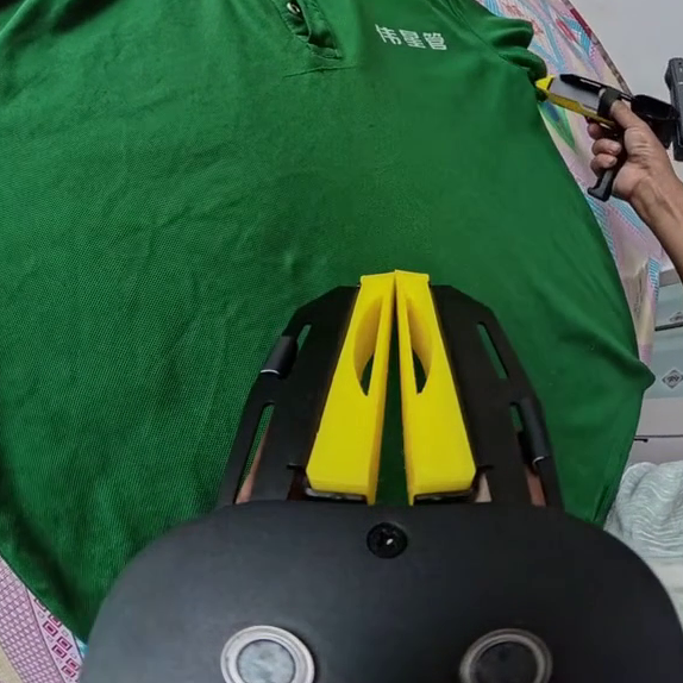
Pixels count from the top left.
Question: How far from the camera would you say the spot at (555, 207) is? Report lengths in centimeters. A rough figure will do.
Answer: ~29 cm

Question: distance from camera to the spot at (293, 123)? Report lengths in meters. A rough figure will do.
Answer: ~0.17 m

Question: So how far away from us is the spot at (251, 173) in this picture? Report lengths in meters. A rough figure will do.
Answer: ~0.16 m

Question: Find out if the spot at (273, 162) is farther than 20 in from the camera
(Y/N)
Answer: N

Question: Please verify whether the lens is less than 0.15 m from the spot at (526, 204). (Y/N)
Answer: N

